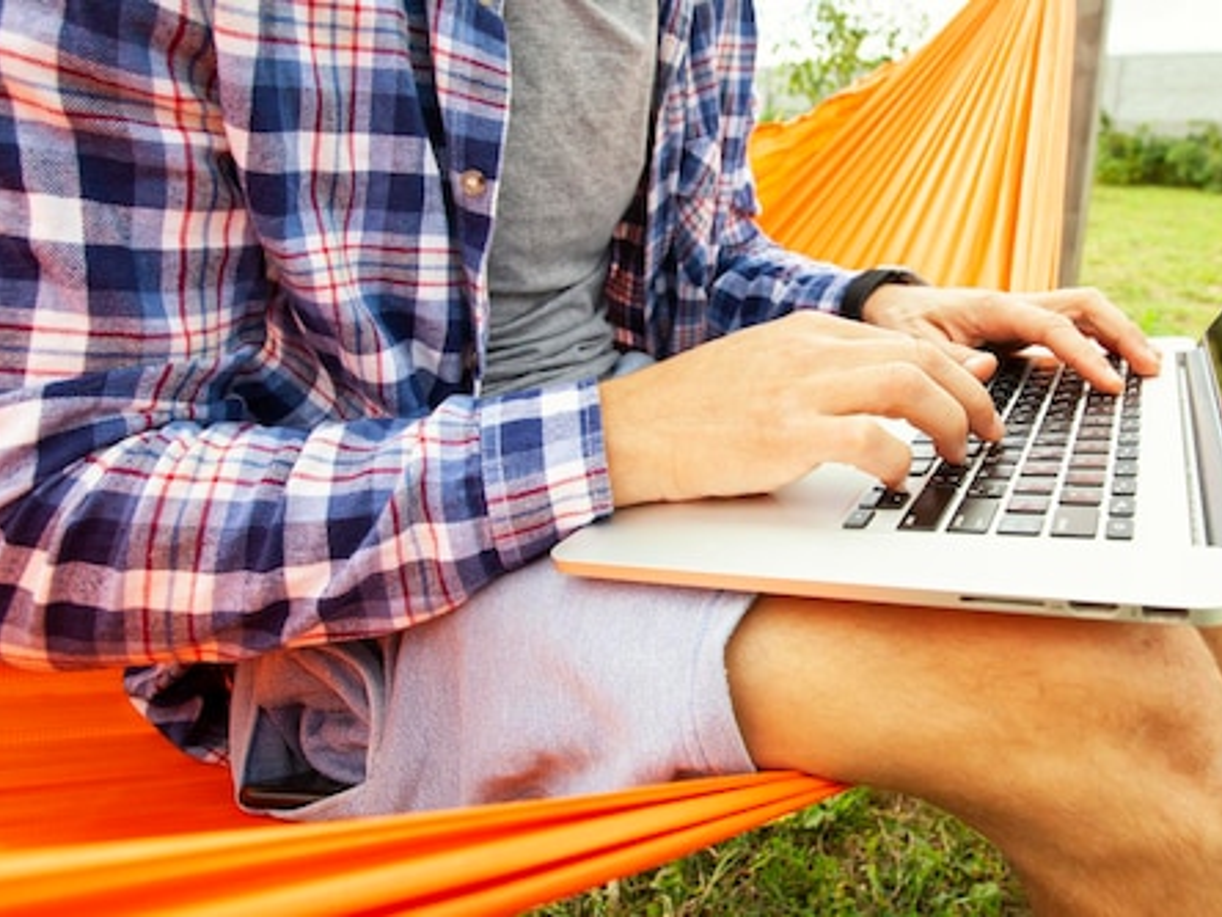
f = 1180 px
closer one? the light gray shorts seen at (x=496, y=700) / the laptop keyboard seen at (x=1027, y=464) The light gray shorts.
